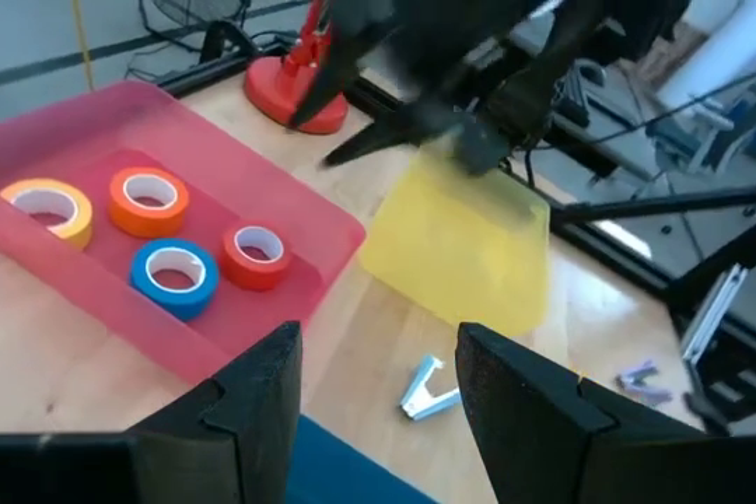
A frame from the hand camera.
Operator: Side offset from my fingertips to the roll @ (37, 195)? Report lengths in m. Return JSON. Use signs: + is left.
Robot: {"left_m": 0.230}
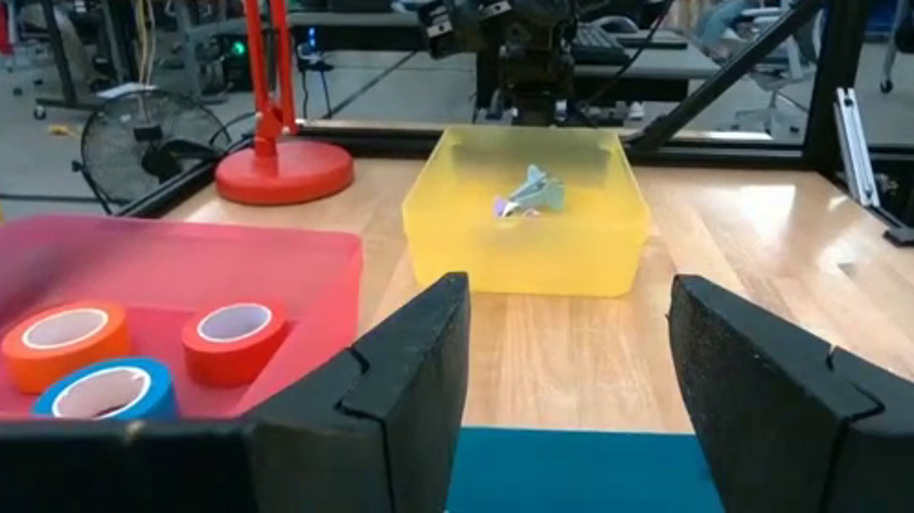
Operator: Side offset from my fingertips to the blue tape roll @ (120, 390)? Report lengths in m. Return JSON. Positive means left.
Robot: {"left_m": 0.222}
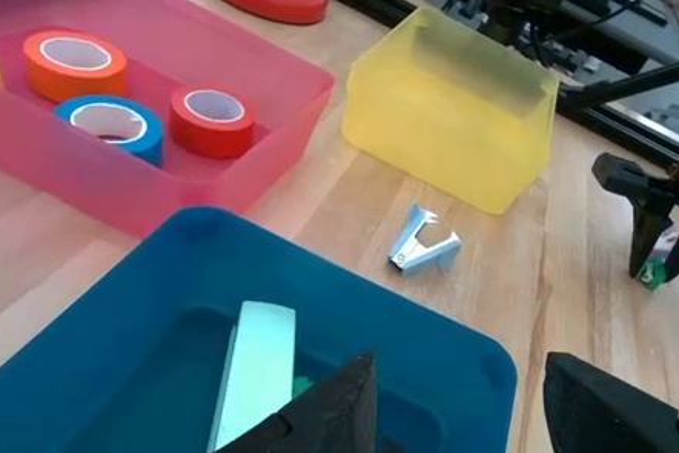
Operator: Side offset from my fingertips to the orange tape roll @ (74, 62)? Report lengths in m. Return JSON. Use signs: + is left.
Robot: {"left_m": 0.263}
